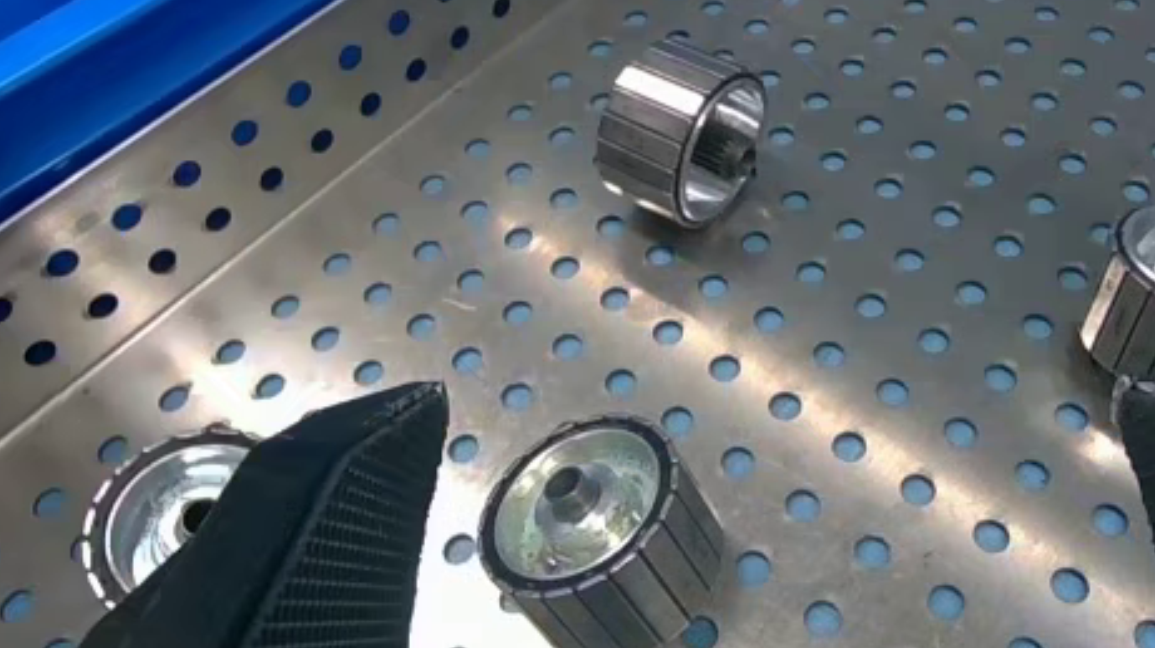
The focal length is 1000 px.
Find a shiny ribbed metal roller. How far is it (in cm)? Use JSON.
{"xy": [601, 538], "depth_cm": 16.3}
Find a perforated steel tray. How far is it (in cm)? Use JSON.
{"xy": [1030, 1], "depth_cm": 28.4}
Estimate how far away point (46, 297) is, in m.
0.21
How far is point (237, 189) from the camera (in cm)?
24.0
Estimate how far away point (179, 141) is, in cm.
22.0
